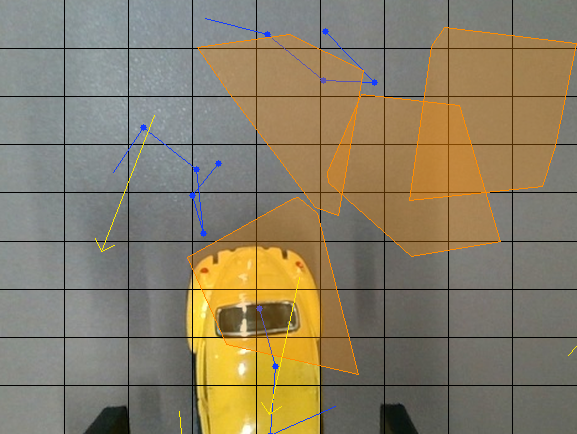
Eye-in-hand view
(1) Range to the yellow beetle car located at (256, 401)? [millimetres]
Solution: 155 millimeters
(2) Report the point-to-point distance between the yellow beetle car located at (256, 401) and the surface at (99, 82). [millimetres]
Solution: 126 millimeters
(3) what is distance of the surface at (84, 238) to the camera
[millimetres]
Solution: 176 millimeters
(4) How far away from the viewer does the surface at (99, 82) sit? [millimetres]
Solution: 176 millimeters
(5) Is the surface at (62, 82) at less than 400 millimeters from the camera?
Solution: yes
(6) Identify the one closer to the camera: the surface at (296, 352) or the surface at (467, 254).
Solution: the surface at (296, 352)
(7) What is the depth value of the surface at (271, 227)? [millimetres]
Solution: 186 millimeters
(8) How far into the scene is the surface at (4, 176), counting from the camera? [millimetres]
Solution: 172 millimeters
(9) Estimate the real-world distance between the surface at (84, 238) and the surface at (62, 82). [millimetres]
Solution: 57 millimeters
